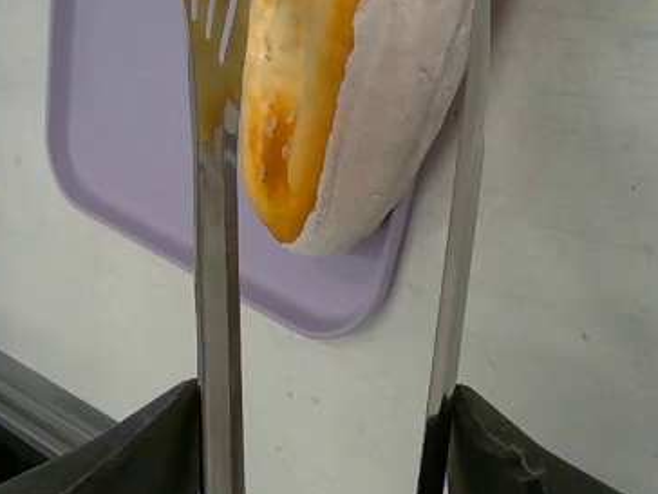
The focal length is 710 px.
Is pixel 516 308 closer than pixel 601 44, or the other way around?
pixel 601 44

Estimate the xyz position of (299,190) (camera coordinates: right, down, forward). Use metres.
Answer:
(-0.009, -0.017, 0.226)

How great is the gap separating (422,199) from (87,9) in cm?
20.8

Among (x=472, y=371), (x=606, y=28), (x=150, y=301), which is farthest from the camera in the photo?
(x=150, y=301)

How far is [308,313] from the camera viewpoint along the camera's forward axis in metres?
0.299

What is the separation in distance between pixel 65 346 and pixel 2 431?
126 mm

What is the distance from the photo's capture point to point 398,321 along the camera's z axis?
0.900 ft

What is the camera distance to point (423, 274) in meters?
0.264

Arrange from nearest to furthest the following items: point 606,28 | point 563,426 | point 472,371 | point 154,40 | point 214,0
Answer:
point 214,0 < point 606,28 < point 563,426 < point 472,371 < point 154,40

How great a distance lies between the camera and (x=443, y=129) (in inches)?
9.77

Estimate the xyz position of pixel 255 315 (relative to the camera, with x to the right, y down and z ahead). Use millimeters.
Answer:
(-33, 32, 324)

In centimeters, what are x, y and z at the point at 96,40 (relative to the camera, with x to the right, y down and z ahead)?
(-11.4, -10.0, 36.3)

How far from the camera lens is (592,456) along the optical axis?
9.07 inches

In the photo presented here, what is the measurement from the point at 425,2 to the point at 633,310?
111 mm

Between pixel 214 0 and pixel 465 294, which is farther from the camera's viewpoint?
pixel 465 294

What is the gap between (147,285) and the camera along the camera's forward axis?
0.373 meters

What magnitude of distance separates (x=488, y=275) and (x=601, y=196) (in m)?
0.048

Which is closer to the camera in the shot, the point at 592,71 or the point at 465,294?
the point at 592,71

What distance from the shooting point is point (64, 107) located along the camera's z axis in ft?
1.262

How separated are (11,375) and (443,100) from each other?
39.8 centimetres

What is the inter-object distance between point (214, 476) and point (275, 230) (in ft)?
0.419

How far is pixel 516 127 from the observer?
23.5 cm

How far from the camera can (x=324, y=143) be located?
0.215 m
